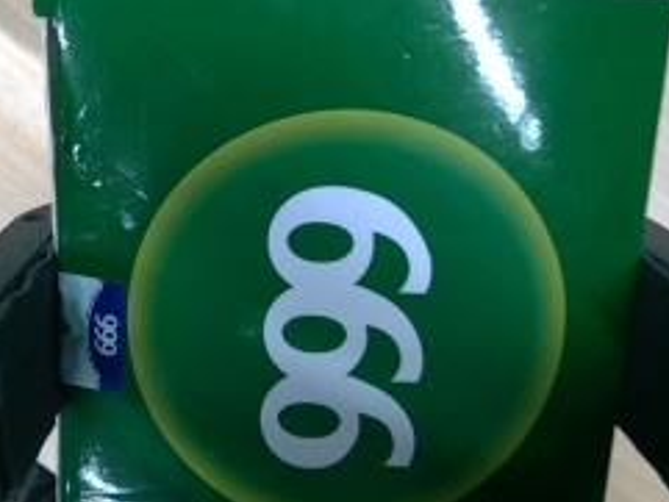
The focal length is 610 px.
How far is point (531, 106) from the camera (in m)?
0.072
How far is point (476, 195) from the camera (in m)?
0.073
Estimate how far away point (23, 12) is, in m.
0.196
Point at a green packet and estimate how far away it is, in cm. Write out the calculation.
Location: (353, 145)
Opposite edges: (56, 244), (639, 244)
Apparent size = 639 − 56 = 583 px
Physical size ≈ 7.4 cm
Distance = focal length × physical size / apparent size = 610 × 7.4 / 583 = 7.7 cm
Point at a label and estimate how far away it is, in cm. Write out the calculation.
Location: (90, 295)
Opposite edges: (92, 278), (92, 389)
Apparent size = 389 − 278 = 111 px
Physical size ≈ 1.5 cm
Distance = focal length × physical size / apparent size = 610 × 1.5 / 111 = 8.2 cm
